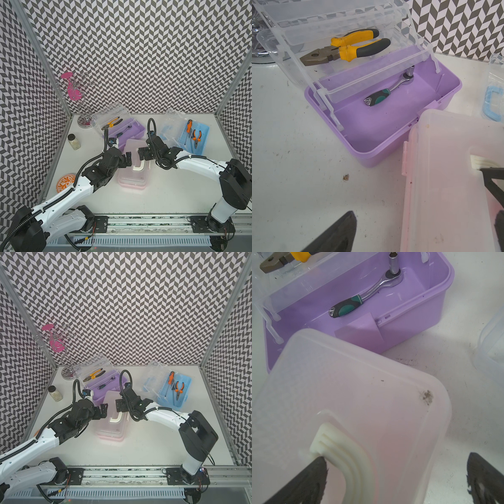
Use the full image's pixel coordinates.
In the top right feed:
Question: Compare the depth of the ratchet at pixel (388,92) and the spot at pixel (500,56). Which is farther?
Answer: spot at pixel (500,56)

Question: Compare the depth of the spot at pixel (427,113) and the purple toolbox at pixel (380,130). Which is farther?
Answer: purple toolbox at pixel (380,130)

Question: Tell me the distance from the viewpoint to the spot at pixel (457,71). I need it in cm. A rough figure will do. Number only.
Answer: 43

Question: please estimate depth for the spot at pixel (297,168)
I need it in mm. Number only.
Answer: 280

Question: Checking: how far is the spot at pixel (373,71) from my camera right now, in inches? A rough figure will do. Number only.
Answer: 11

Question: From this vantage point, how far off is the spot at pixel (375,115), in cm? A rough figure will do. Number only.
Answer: 33

